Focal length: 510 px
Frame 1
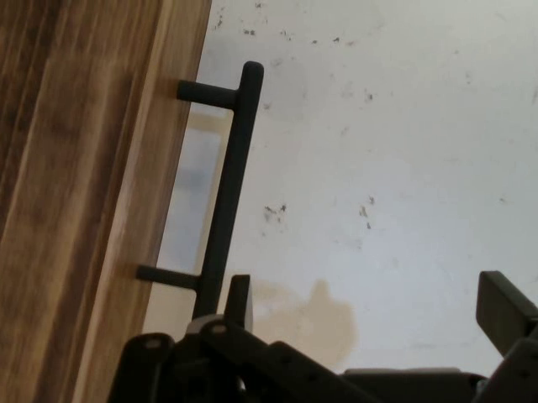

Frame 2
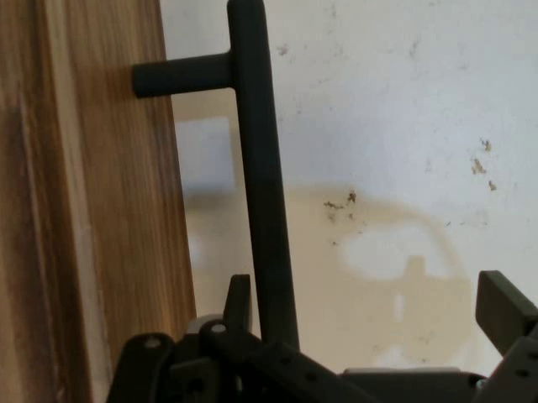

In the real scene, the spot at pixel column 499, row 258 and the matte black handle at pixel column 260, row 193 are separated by 5.3 inches, point to point.
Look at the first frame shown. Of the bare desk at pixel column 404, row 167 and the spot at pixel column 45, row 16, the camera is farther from the bare desk at pixel column 404, row 167.
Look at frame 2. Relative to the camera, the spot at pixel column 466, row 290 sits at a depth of 10.2 inches.
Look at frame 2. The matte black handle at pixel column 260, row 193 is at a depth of 7.9 inches.
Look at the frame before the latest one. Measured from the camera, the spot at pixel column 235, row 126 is 13.4 inches away.
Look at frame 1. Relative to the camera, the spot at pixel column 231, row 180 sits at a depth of 13.3 inches.
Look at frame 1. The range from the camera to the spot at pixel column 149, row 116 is 11.6 inches.
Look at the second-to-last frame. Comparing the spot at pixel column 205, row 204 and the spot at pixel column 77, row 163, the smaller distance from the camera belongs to the spot at pixel column 77, row 163.
